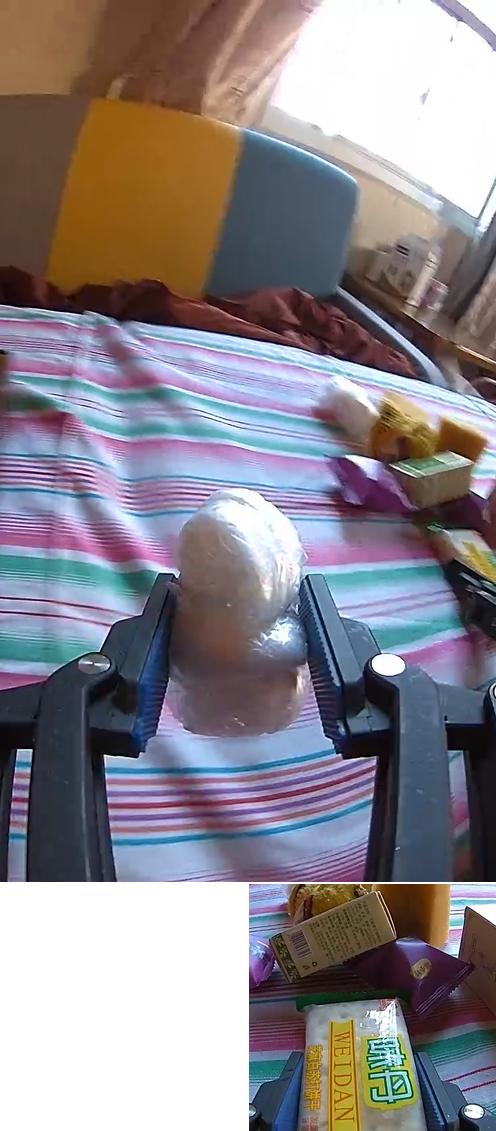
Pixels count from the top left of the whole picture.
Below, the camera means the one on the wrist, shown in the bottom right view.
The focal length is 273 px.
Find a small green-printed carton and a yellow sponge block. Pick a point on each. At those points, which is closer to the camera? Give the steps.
Small green-printed carton: pixel (333, 940), depth ≈ 15.2 cm
Yellow sponge block: pixel (415, 896), depth ≈ 17.7 cm
Compare the depths: 15.2 < 17.7
Closer: small green-printed carton
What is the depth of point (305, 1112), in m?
0.090
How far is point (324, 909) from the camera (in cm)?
17.8
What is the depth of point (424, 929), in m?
0.187
